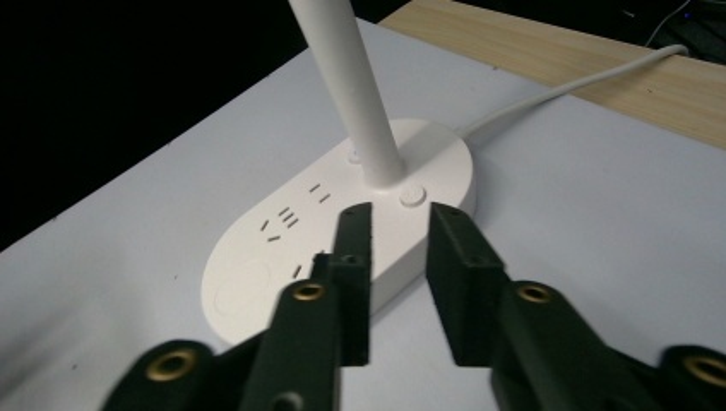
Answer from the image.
Compared to pixel [79, 331], how much farther from the lens is pixel [101, 238]? Pixel [101, 238] is farther from the camera than pixel [79, 331] by 59 mm.
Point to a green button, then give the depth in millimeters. I'd need a view that shows the green button, and this one doesn't.
Distance from camera to pixel [310, 177] minus distance to the round button seen at [411, 194]: what is it? From the camera, pixel [310, 177] is more distant than the round button seen at [411, 194] by 36 mm.
